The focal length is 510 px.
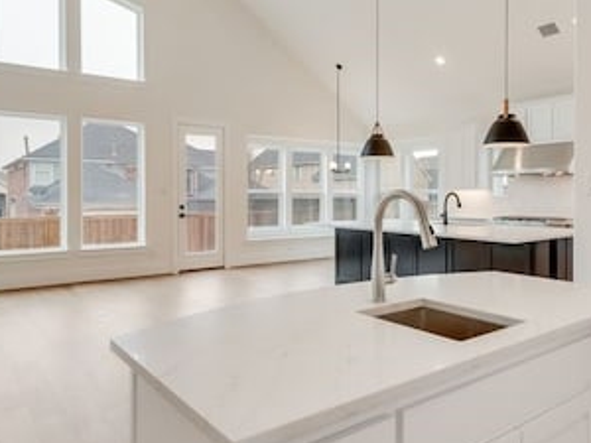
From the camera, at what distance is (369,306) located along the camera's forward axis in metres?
1.53

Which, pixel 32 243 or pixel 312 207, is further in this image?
pixel 312 207

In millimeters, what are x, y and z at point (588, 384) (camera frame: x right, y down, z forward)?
(822, 455, 1359)

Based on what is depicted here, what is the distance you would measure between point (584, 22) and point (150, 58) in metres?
5.78

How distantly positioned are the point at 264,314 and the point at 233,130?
6491 millimetres

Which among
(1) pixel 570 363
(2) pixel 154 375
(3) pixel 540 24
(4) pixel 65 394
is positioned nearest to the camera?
(2) pixel 154 375

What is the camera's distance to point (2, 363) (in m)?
3.68

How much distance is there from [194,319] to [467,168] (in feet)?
21.9

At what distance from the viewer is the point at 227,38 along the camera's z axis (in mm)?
7560

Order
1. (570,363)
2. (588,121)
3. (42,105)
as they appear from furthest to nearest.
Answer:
(42,105) > (588,121) > (570,363)

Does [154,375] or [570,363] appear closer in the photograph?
[154,375]

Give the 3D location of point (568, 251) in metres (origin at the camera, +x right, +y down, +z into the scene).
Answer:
(2.46, 0.26, 4.32)

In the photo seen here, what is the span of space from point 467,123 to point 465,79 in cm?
89

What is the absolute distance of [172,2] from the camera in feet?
23.2

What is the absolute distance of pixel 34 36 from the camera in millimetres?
6389

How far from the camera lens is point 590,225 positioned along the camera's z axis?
2524mm

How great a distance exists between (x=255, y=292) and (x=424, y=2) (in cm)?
386

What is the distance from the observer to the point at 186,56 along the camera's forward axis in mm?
7249

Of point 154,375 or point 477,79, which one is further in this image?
point 477,79

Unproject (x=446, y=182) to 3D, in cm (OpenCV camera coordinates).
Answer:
(239, -63, 770)

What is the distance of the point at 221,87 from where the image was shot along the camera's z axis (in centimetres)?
756

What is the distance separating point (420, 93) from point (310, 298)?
6382 millimetres

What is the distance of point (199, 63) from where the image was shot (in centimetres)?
737
